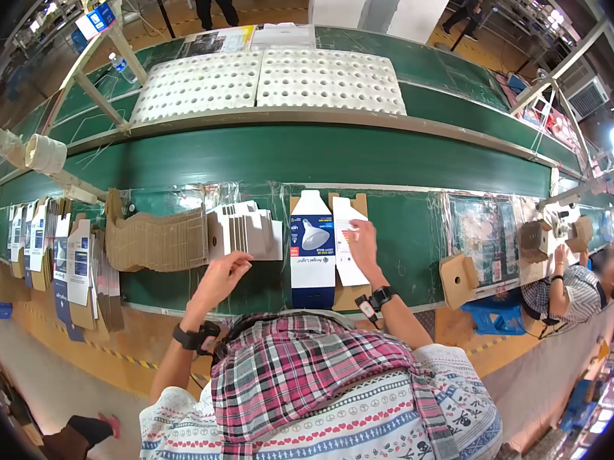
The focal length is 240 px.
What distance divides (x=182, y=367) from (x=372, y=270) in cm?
43.7

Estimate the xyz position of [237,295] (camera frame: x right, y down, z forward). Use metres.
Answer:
(-0.200, 0.191, 0.648)

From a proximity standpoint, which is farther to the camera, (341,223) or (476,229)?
(476,229)

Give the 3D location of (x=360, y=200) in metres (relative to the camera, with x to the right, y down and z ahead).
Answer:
(0.166, -0.089, 0.713)

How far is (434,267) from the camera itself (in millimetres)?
693

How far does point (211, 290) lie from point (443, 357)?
15.81 inches

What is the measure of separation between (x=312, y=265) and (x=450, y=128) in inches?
28.45

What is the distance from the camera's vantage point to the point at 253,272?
0.663 meters

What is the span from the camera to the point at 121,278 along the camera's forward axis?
1.990 ft

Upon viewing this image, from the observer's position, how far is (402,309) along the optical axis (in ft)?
1.451

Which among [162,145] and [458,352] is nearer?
[458,352]

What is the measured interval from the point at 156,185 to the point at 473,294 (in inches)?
45.28

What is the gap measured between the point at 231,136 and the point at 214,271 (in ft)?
1.606

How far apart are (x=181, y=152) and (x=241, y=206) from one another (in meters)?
0.310

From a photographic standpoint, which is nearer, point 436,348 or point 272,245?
point 436,348

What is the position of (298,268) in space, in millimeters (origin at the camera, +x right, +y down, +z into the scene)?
(-23, 103, 634)

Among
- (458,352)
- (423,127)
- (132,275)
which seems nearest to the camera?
(458,352)

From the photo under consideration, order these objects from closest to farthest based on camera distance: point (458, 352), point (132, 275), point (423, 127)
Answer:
point (458, 352)
point (132, 275)
point (423, 127)

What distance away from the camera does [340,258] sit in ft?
2.104

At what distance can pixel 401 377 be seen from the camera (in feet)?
0.661

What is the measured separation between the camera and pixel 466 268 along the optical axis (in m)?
0.671

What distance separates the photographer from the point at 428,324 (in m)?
1.363

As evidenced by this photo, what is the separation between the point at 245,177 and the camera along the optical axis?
703 mm
